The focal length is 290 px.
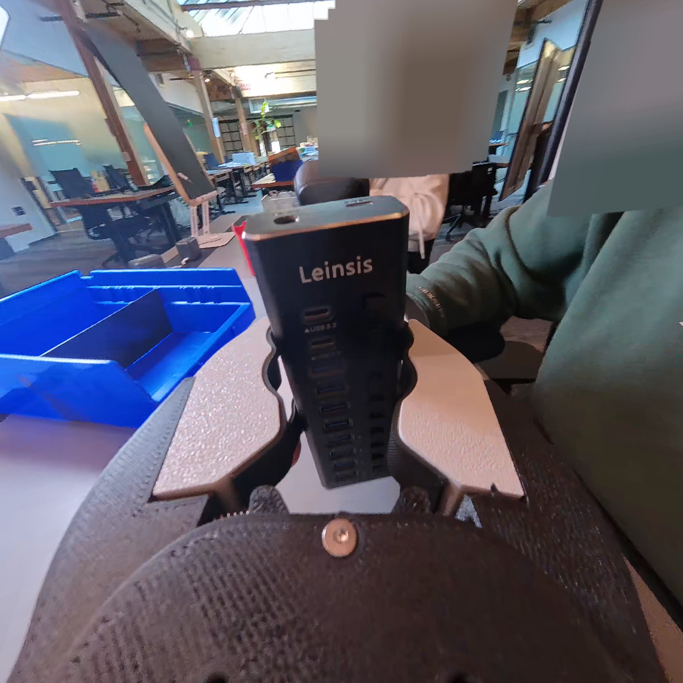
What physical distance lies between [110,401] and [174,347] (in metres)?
0.17

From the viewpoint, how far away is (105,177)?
15.304 feet

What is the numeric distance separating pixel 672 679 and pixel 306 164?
1.076 feet

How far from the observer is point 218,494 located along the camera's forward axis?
0.201ft

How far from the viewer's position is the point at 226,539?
0.05 metres

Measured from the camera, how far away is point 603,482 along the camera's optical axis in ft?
0.67

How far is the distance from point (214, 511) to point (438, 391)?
0.215ft

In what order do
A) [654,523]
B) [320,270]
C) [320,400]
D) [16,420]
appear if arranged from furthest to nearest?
[16,420]
[654,523]
[320,400]
[320,270]

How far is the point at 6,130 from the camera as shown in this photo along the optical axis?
13.800ft

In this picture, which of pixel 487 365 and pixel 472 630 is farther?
pixel 487 365

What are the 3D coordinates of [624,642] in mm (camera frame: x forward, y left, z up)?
(42, -42, -44)

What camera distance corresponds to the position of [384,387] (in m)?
0.13

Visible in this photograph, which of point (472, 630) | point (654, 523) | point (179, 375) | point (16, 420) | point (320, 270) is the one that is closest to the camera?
point (472, 630)

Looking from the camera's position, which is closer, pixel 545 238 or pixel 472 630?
pixel 472 630

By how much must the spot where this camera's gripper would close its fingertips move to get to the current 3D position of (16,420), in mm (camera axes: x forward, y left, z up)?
(186, 373, -100)

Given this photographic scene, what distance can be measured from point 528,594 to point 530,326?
2.04 metres

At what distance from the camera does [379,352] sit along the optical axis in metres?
0.12

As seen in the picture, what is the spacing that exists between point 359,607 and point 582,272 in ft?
1.15

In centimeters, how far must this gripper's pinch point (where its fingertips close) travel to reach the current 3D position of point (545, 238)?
29.1

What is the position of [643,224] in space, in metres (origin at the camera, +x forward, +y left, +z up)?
(0.210, -0.222, 0.086)

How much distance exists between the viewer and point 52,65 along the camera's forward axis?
4247 mm

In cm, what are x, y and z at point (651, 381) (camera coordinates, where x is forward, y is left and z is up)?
(18.8, -20.3, -2.6)

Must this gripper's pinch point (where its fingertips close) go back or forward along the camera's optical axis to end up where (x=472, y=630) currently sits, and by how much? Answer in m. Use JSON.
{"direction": "back", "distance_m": 0.104}

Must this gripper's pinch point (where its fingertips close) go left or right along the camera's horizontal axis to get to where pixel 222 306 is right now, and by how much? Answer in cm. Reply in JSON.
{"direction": "left", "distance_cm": 17.7}

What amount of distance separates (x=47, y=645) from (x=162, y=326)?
476mm

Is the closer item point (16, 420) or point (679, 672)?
point (679, 672)

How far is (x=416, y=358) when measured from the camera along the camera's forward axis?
10.0 centimetres
